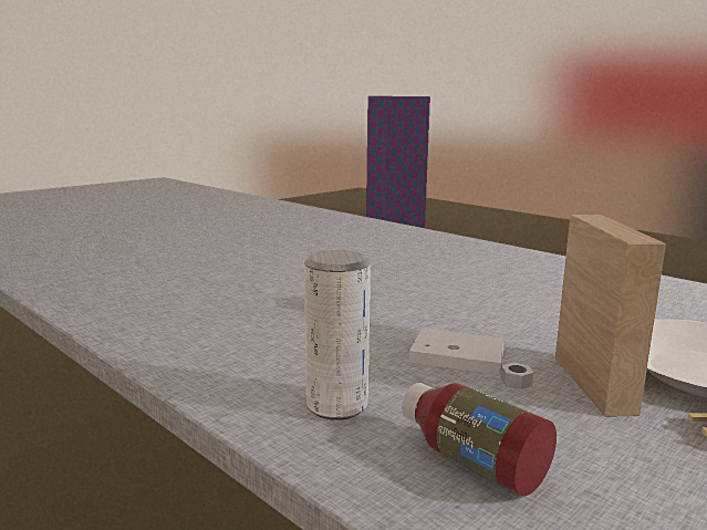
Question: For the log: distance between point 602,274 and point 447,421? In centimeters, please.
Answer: 19.7

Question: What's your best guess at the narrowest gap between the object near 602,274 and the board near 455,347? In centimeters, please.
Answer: 5.2

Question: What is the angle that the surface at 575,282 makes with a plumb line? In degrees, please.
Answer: 0

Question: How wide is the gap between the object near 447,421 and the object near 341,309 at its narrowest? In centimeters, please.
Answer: 4.4

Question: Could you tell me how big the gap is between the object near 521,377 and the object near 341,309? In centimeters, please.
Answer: 13.4

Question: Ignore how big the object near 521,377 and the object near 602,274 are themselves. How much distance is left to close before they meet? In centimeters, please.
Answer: 4.2

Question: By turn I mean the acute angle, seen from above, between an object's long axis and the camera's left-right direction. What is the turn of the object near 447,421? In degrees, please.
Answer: 46

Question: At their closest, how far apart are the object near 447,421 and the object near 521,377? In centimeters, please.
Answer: 9.9

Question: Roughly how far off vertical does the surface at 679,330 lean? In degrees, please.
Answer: 57

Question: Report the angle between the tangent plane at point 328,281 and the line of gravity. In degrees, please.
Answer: 0

